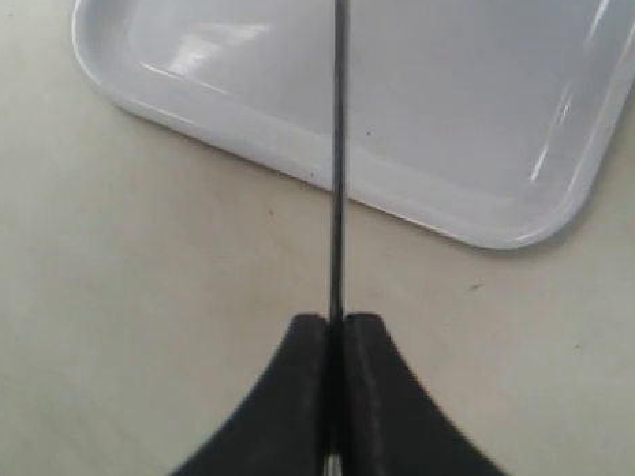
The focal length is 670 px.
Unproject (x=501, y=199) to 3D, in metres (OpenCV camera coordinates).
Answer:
(0.063, -0.013, 0.227)

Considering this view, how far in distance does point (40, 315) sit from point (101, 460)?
0.06m

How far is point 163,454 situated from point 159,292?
55 mm

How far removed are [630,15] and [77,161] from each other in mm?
202

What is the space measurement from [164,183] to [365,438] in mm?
180

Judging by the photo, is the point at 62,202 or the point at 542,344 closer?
the point at 542,344

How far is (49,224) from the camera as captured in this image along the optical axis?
0.817 ft

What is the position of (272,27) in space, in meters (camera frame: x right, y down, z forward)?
(-0.016, -0.076, 0.239)

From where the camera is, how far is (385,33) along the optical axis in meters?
0.23

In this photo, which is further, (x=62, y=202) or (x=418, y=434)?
(x=62, y=202)

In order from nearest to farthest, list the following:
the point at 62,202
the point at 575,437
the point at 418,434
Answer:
the point at 418,434 < the point at 575,437 < the point at 62,202

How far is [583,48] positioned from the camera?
0.740 ft

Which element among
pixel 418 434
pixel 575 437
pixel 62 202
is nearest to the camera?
pixel 418 434

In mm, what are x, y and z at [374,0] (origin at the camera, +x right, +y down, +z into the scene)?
(20, -85, 235)

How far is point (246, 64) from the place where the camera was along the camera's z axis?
24.0 cm

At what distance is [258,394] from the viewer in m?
0.09

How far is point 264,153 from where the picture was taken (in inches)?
9.23

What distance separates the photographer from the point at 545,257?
227 millimetres

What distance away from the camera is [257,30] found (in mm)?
240

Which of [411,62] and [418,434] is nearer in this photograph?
[418,434]

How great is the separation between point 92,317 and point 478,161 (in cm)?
14.7

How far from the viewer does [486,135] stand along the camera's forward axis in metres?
0.23

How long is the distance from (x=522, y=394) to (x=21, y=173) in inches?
7.62
